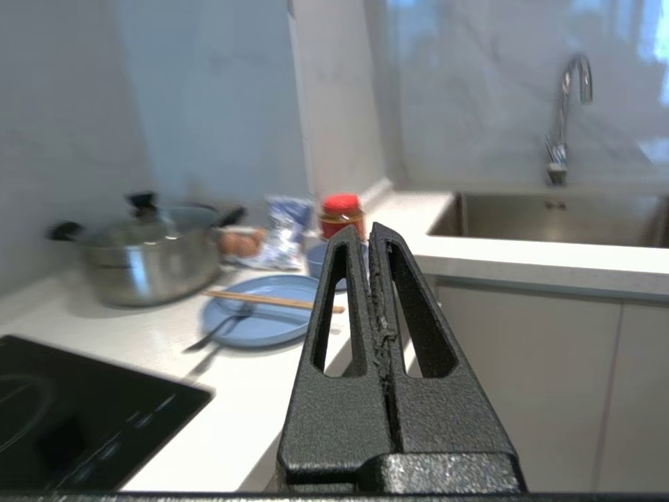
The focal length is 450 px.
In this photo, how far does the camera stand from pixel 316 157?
0.904 m

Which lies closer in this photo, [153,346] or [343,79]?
[153,346]

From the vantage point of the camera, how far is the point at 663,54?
112.8cm

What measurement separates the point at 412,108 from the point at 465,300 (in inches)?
31.01

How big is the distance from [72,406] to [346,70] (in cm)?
85.0

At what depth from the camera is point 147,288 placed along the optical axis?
2.463 feet

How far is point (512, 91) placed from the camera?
4.286 feet

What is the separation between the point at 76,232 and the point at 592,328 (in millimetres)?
943

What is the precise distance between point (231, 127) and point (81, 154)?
291 mm

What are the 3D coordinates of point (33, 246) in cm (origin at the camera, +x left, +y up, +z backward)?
(54.4, 0.8, -78.8)

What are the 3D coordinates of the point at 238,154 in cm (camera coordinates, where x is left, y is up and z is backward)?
(20.1, 20.0, -93.4)

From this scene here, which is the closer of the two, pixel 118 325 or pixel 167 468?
pixel 167 468

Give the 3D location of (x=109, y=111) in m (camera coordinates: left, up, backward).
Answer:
(0.458, 0.284, -0.899)

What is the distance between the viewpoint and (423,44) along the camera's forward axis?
4.449 feet

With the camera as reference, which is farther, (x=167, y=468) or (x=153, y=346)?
(x=153, y=346)

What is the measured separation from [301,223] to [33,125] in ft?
1.659

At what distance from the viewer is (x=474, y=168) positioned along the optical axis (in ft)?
4.723

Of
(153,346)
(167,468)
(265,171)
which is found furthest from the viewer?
(265,171)

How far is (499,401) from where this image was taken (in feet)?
3.097

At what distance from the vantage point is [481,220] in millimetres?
1302

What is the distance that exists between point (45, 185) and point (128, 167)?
193 mm

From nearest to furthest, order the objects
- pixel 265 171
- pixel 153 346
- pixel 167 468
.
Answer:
pixel 167 468, pixel 153 346, pixel 265 171

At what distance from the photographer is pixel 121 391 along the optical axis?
52.5 centimetres
